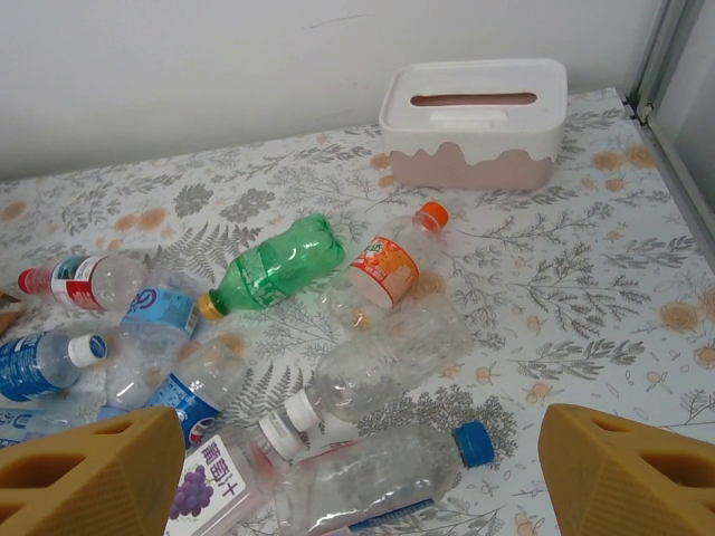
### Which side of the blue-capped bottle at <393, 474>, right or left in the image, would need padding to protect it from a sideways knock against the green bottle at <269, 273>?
Left.

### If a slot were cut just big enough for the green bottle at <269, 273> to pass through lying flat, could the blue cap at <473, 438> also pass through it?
Yes.

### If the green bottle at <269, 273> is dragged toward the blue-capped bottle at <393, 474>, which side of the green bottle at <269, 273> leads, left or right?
Right.

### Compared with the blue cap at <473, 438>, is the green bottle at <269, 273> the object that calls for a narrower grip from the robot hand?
No.

